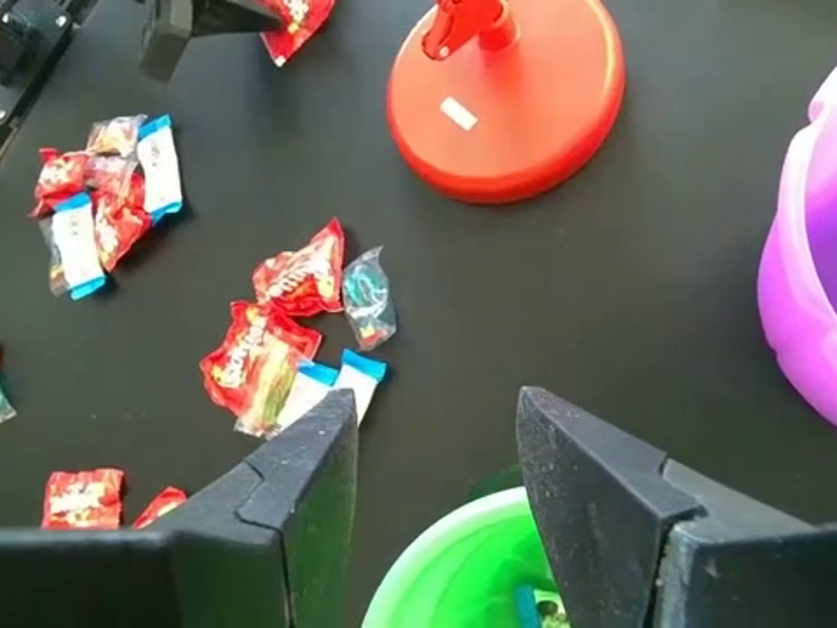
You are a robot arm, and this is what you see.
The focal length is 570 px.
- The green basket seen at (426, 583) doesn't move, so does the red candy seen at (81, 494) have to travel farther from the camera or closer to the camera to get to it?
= closer
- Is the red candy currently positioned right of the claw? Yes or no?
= No.
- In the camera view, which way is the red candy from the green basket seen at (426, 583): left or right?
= left
